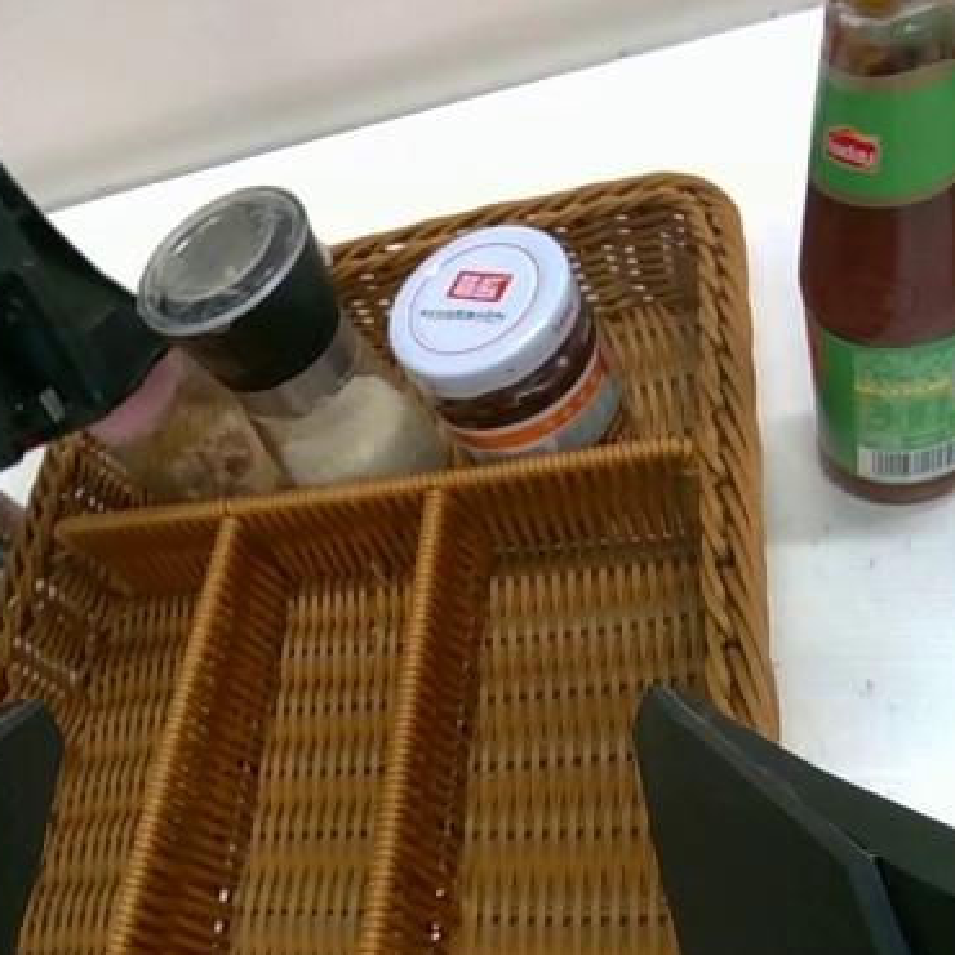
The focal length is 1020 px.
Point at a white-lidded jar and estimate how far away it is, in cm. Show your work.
Position in the image: (496, 336)
Edges: (454, 243), (544, 452)
Span in pixels = sqrt((544 - 454)^2 + (452 - 243)^2) = 228 px
Actual span ≈ 7.4 cm
Depth = focal length * actual span / span in pixels = 1020 * 7.4 / 228 = 33.1 cm
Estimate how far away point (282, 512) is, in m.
0.37
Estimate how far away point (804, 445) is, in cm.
36.3
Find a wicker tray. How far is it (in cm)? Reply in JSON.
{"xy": [274, 744], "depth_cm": 38.6}
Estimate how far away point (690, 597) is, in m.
0.34
